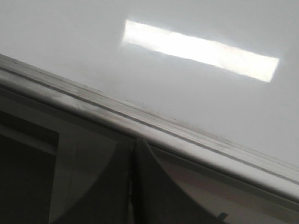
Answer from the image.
**Check the wrist cam and decide if the hand goes up or down to aim at the board located at (66, 18).**
Go up to aim at the board located at (66, 18).

**How much more must the gripper move forward for its fingers to be level with the rail located at (92, 101)? Measure in m.**
0.076 meters or so.

**gripper pushed 0.2 meters where it points... still short of the board located at (66, 18)? True or false?**
False

**If you want to line up with the board located at (66, 18), is it a left or a right move?**
My answer: left.

**Verify: TCP axis passes within 0.05 meters of the rail located at (92, 101). True or false?**
True

